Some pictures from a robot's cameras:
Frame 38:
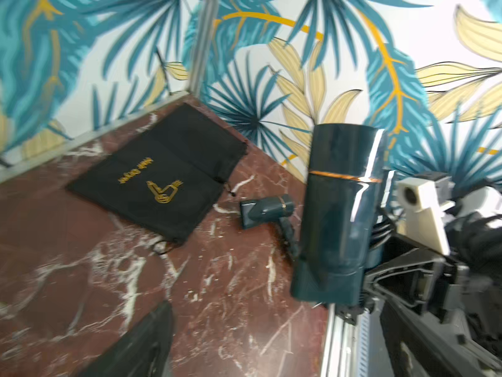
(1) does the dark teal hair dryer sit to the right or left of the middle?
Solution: right
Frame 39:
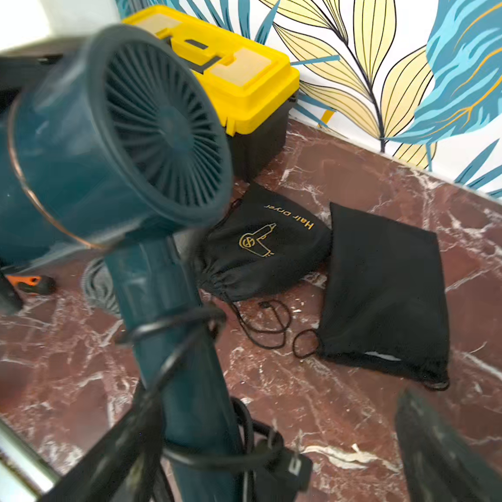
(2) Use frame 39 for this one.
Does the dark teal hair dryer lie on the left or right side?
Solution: left
